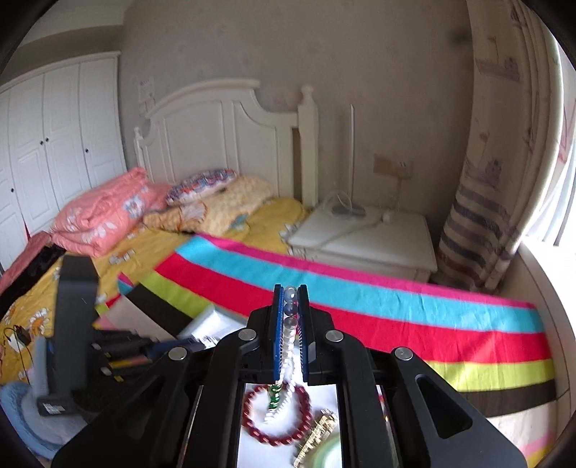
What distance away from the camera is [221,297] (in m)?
0.351

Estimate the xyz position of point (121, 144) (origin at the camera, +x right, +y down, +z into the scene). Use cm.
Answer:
(-168.2, -93.2, 158.9)

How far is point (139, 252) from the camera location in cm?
76.2

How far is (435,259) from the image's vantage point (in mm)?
631

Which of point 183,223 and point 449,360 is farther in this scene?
point 183,223

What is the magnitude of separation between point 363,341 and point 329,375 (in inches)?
9.37

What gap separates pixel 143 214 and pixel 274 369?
4.049 feet

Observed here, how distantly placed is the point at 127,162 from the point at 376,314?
7.842 feet

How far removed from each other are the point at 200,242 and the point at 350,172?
2.285ft

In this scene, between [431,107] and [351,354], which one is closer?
[351,354]

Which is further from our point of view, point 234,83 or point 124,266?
point 234,83

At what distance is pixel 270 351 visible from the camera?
0.073 m

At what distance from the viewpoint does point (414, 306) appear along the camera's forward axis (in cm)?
30.3

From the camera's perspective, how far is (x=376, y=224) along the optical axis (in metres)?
0.845

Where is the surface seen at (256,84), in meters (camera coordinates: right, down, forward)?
(-0.165, -0.757, 0.894)

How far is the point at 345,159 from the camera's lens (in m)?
0.948

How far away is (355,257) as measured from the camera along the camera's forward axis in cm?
69.1
